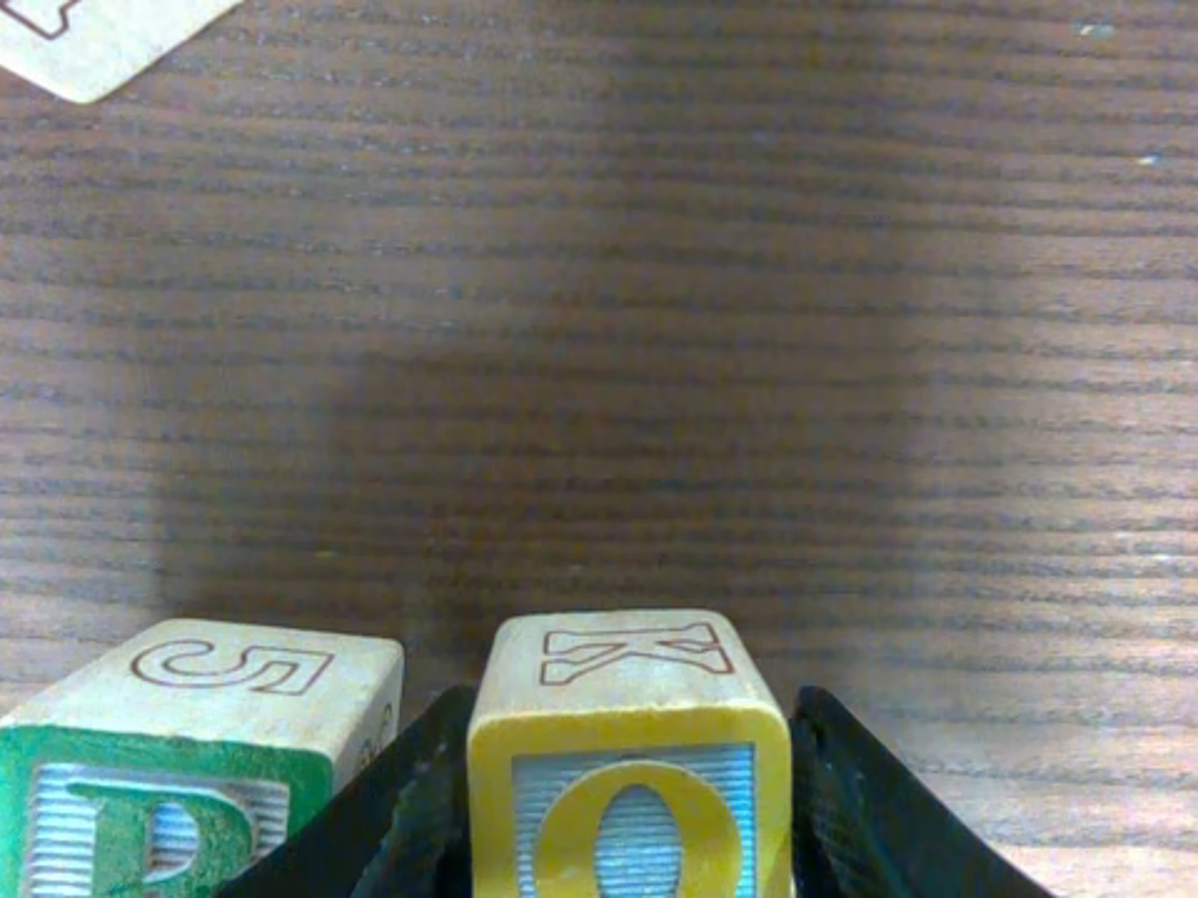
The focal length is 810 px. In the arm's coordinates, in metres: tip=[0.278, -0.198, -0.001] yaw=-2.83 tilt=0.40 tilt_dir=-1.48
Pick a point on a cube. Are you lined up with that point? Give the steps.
Cube: pixel (630, 769)
Where the gripper would land: (619, 736)
Gap right in the picture ≈ -0.001 m
Gap up in the picture ≈ 0.007 m, ignoring height (the point only appears below the landing spot because of the viewpoint)
Picture right, in the arm's axes = (cos(yaw), sin(yaw)) = (cos(-2.83), sin(-2.83)) = (-0.952, -0.307)
Picture up, in the arm's axes = (-sin(yaw), cos(yaw)) = (0.307, -0.952)
Move = gap right × picture right + gap up × picture up = -0.001 × (-0.952, -0.307) + 0.007 × (0.307, -0.952) = (0.003, -0.006) m
New position = tip + move = (0.278, -0.198) + (0.003, -0.006) = (0.281, -0.204) m
Length of the move = √(0.003² + (-0.006)²) = 0.007 m
Lined up (within 0.02 m)? 0.007 < 0.02, so yes
